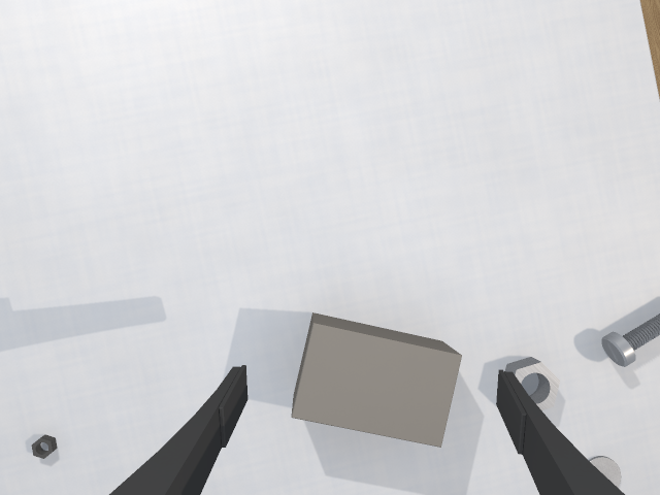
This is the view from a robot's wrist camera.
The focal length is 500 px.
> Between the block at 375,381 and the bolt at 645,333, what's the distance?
0.156 metres
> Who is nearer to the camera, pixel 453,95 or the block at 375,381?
the block at 375,381
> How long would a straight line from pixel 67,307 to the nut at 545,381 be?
0.260 metres
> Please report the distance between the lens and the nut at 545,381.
0.274 metres
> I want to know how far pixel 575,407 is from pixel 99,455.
0.264 metres
